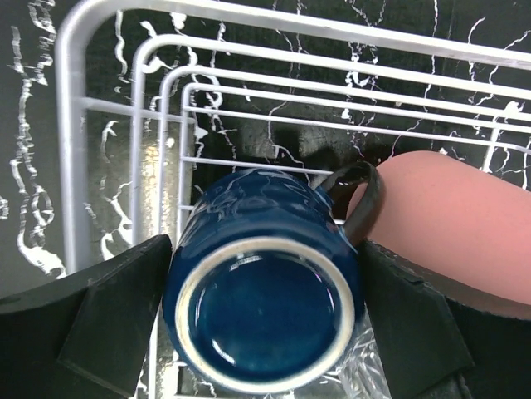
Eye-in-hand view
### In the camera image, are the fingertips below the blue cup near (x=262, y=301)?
No.

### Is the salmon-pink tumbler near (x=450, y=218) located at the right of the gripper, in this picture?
Yes.

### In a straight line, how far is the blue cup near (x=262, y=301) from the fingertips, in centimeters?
3.5 cm.

